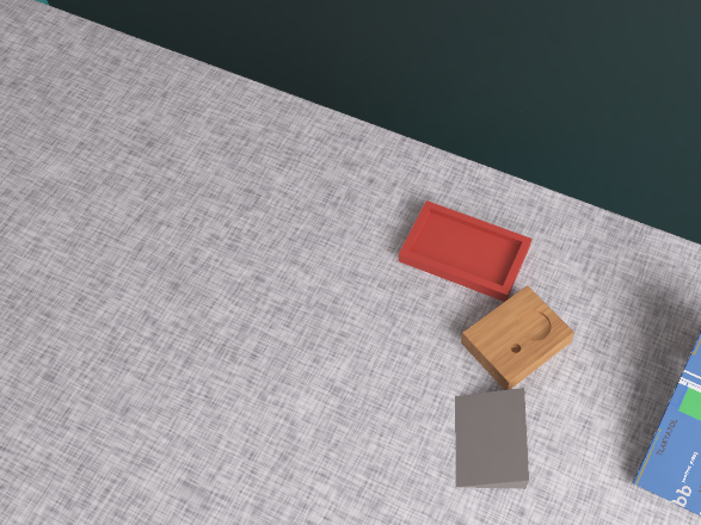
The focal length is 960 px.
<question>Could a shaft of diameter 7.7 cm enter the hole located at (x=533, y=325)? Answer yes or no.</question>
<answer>No.</answer>
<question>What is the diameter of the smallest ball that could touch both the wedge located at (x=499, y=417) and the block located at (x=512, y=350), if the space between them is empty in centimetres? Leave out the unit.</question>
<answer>0.6</answer>
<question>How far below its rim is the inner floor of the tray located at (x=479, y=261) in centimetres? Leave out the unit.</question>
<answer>0.9</answer>
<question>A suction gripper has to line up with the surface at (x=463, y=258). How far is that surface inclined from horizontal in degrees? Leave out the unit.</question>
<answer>0</answer>
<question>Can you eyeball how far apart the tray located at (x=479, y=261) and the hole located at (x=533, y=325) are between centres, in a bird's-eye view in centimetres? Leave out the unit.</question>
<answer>13.0</answer>
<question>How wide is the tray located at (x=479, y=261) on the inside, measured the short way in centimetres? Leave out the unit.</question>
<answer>6.6</answer>
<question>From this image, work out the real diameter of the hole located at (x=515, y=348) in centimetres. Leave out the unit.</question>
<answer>1.1</answer>
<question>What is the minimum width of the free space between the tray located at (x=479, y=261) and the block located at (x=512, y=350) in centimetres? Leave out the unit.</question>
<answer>0.7</answer>
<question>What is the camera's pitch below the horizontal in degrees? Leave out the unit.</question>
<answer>59</answer>
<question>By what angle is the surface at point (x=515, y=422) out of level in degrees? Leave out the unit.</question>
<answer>21</answer>
